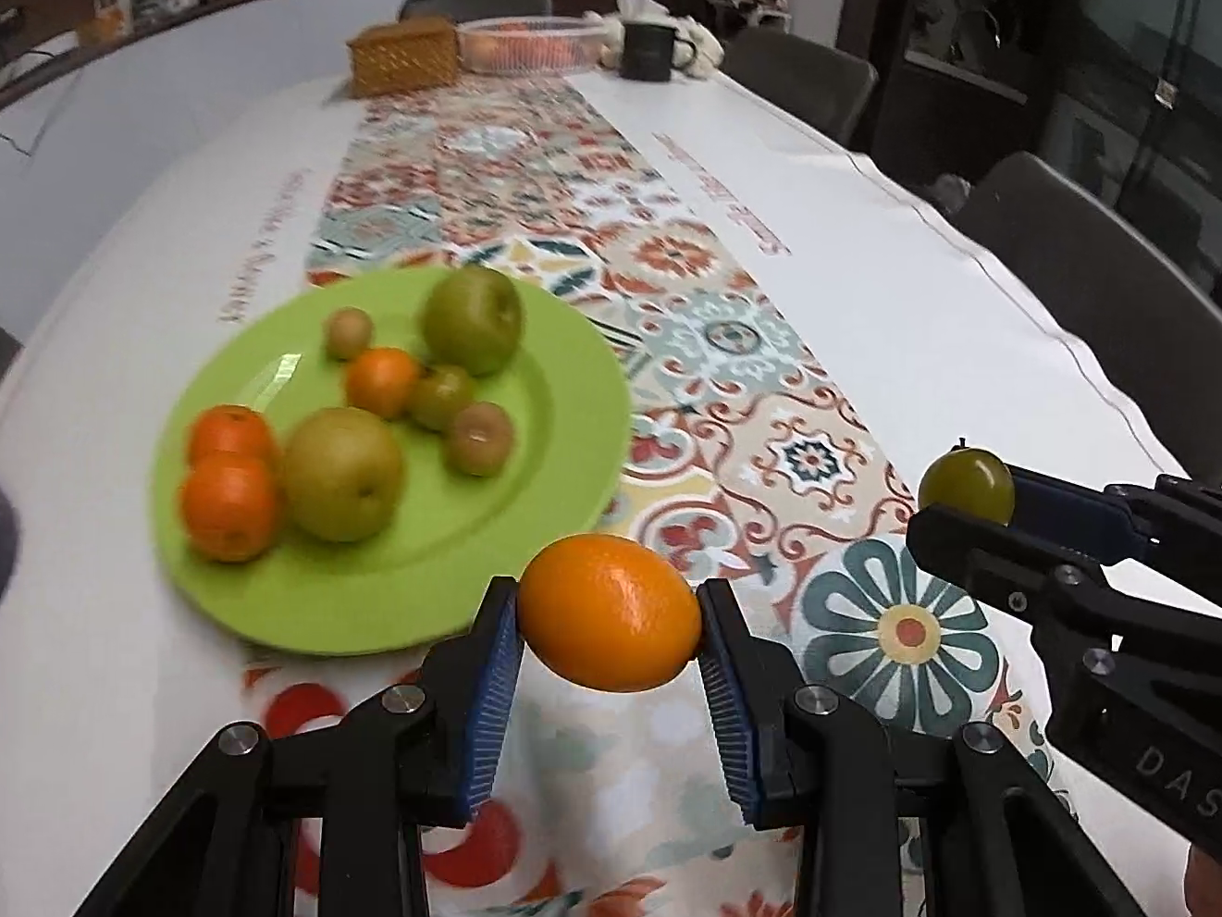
If the photo is trimmed a little at a time from the bottom, which of the large orange seen at <607, 612> or the black mug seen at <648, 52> gets cut off first?
[A] the black mug [B] the large orange
B
If I want to set a napkin beside the green apple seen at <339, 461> on the side facing the black mug, which side of the green apple is that in the image, right or left?
[A] left [B] right
B
Drawing a vertical divider line midway between the black mug and the green apple, which side of it is the green apple on, left or right?
[A] right [B] left
B
